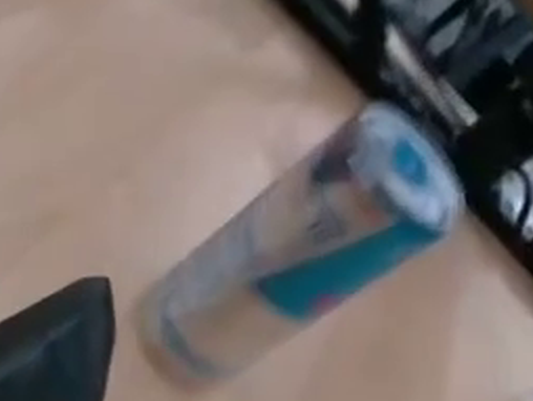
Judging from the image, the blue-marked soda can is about 0.14 meters long.
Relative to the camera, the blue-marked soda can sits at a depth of 0.22 meters.
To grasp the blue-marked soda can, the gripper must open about 0.05 meters.
